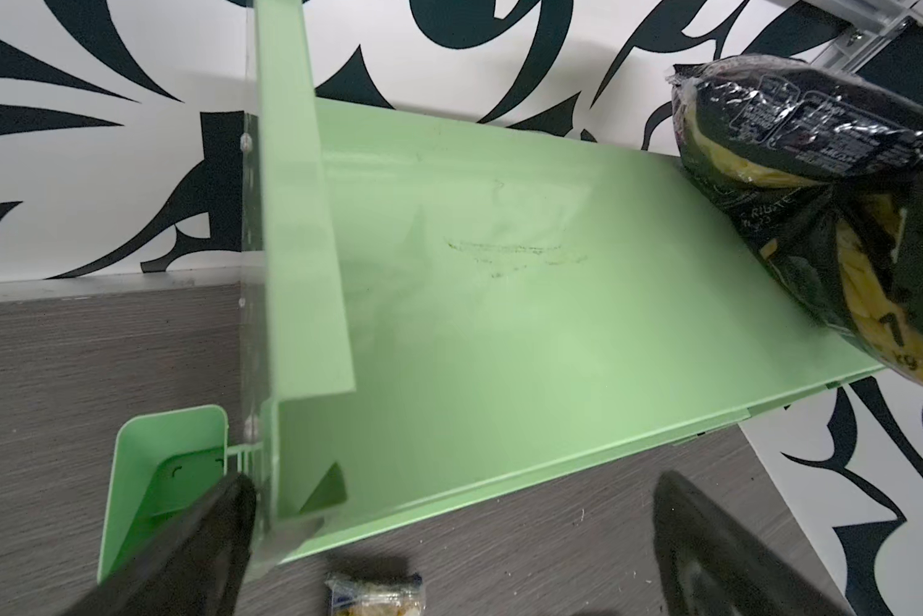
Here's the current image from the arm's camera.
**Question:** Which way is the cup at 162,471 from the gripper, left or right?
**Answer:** Left.

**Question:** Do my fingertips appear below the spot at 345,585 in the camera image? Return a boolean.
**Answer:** False.

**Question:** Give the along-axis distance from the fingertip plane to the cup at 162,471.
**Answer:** 16 centimetres.

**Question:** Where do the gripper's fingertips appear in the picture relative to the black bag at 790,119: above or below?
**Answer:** Below.

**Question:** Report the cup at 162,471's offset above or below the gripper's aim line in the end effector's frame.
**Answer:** Down by 19 centimetres.

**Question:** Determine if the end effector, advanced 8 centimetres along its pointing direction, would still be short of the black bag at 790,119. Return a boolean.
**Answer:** True

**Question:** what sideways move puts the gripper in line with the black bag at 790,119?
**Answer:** Right by 21 centimetres.

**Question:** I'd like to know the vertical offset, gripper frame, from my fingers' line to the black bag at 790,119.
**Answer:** Up by 5 centimetres.

